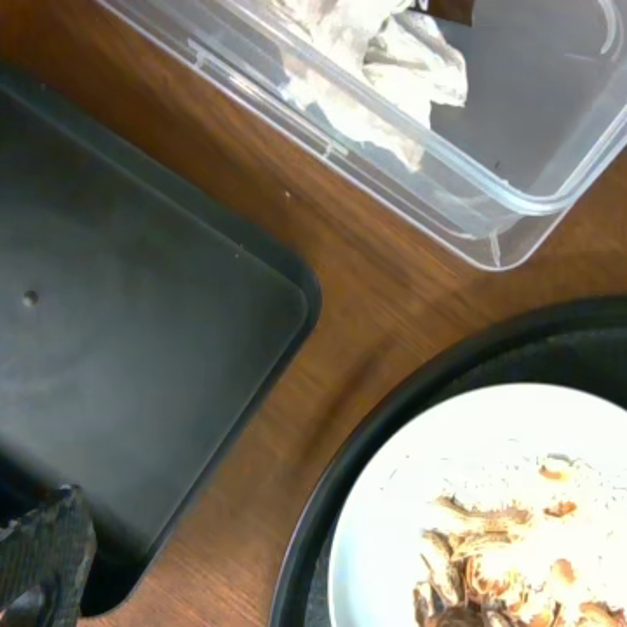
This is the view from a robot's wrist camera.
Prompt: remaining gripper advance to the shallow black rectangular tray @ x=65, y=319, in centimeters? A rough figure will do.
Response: 19 cm forward.

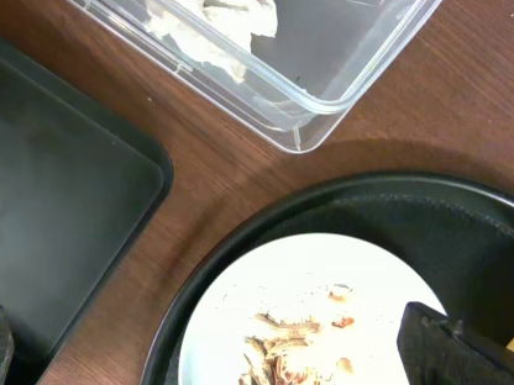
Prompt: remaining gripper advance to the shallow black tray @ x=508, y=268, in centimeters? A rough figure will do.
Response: 16 cm forward.

